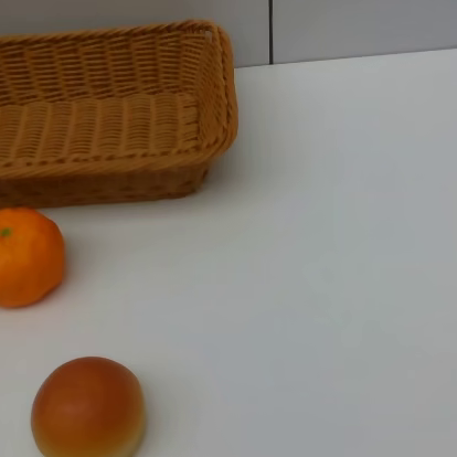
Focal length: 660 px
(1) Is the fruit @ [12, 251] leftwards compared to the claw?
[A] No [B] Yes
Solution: B
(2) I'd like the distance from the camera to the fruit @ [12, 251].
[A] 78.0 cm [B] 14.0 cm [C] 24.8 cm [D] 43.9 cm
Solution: D
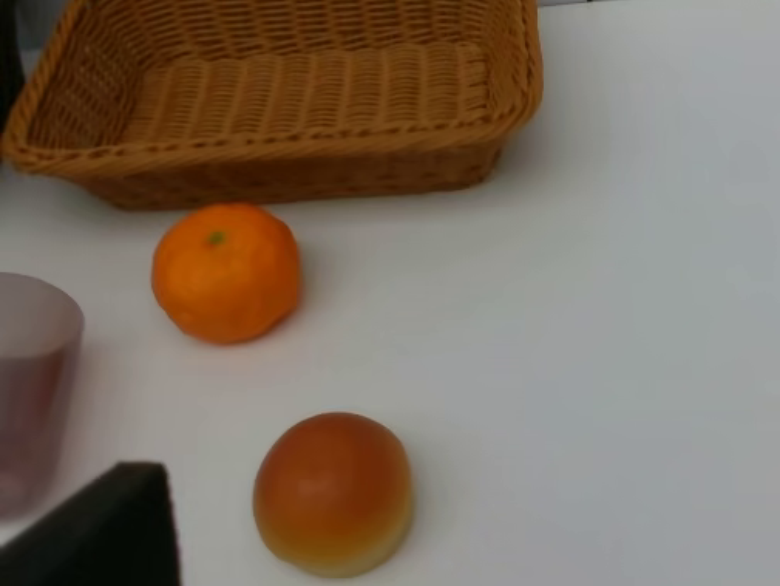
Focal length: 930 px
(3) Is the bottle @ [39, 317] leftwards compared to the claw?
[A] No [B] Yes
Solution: B
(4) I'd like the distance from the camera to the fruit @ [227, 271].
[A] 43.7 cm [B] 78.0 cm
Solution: A
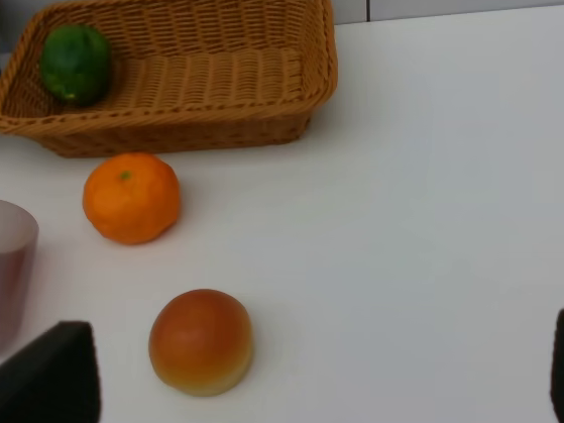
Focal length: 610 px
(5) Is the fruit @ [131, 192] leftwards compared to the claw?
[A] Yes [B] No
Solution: A
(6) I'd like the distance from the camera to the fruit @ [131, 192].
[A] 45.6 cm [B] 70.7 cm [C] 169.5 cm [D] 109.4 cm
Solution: A
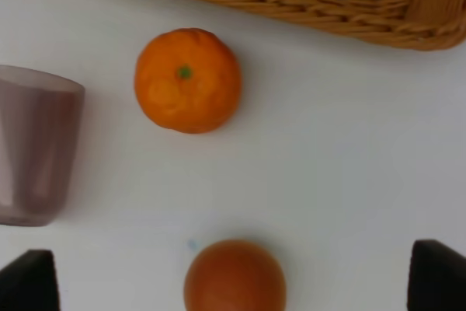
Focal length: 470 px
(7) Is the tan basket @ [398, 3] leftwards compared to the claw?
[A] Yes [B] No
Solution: B
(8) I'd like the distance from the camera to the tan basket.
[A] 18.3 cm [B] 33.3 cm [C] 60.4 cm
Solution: B
